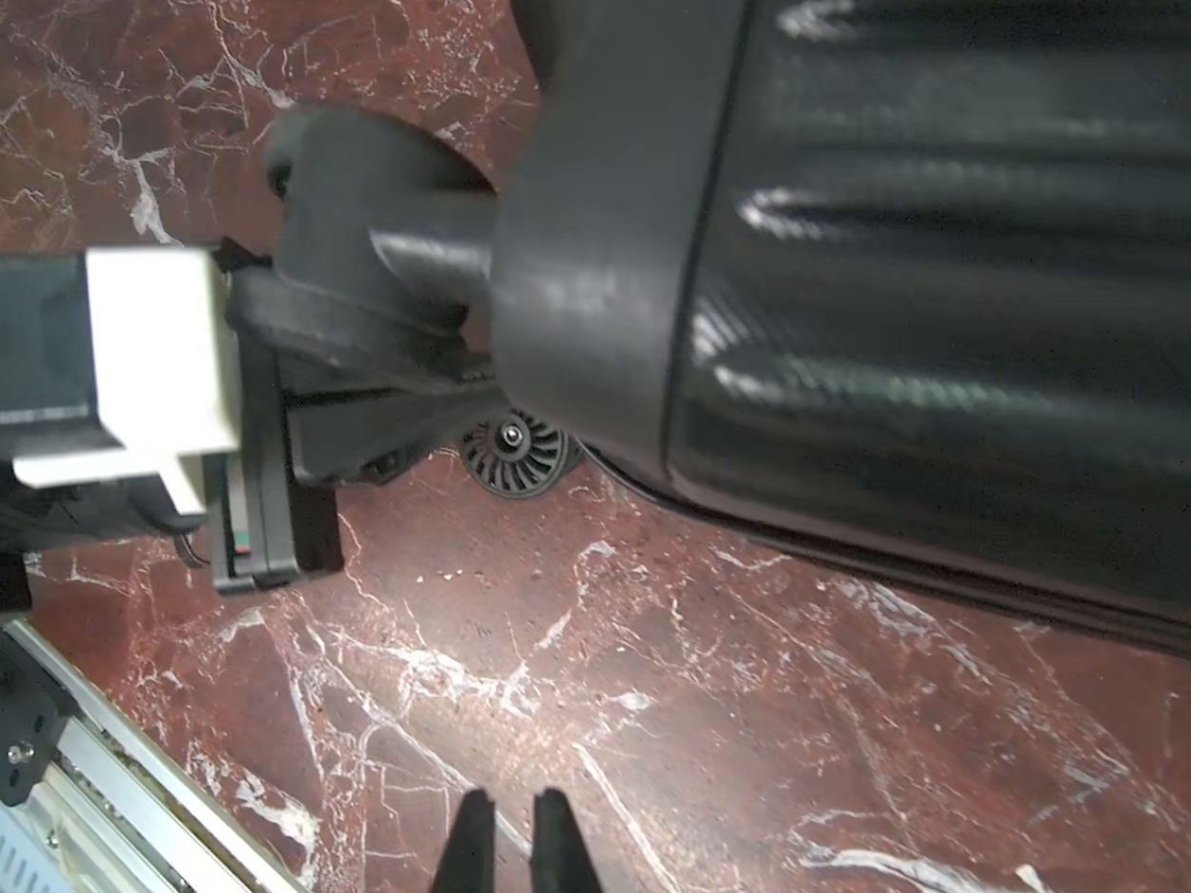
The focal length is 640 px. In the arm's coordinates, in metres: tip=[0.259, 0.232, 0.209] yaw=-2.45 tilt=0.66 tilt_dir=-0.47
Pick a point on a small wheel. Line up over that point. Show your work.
Small wheel: pixel (520, 453)
Spot straight below the gripper: (643, 644)
Gap right in the image ≈ -0.055 m
Gap up in the image ≈ 0.081 m
Image right, in the arm's axes = (cos(yaw), sin(yaw)) = (cos(-2.45), sin(-2.45)) = (-0.770, -0.638)
Image up, in the arm's axes = (-sin(yaw), cos(yaw)) = (0.638, -0.770)
Move = gap right * image right + gap up * image up = -0.055 * (-0.770, -0.638) + 0.081 * (0.638, -0.770) = (0.094, -0.027) m
Target = tip + move = (0.259, 0.232) + (0.094, -0.027) = (0.353, 0.205) m
Distance to move = sqrt(0.094^2 + (-0.027)^2) = 0.098 m
Lined up before the move (within 0.02 m)? 0.098 >= 0.02, so no
